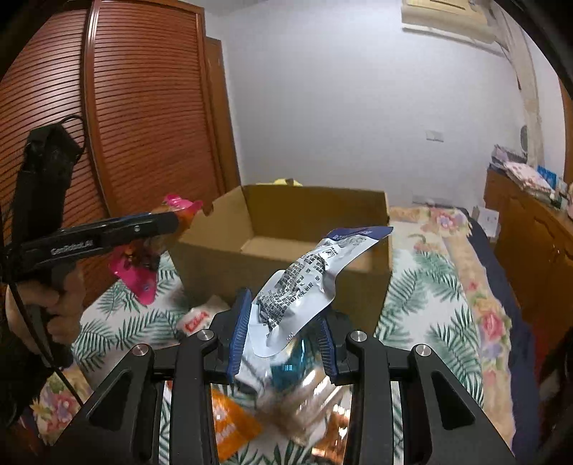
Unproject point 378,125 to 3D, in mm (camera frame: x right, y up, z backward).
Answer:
(849, 978, -1599)

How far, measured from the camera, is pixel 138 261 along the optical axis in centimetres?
17.9

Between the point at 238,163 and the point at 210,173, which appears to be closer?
the point at 210,173

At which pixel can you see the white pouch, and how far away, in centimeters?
(304, 282), 10.4 centimeters

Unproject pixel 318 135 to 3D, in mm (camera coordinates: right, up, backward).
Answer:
(352, 950, -1867)

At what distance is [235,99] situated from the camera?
6.447ft

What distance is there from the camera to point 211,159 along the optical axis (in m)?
1.189

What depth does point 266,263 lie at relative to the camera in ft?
0.760

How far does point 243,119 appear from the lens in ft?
6.745

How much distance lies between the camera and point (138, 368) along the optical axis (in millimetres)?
54

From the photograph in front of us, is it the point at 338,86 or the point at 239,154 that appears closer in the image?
the point at 338,86

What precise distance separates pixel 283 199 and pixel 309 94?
1749 millimetres

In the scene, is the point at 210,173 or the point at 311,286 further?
the point at 210,173

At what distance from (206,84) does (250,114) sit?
3.568 feet

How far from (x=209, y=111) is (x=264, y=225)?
3.204 feet

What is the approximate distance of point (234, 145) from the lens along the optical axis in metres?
2.149

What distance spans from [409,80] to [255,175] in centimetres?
186.3

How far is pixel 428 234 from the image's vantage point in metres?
0.931
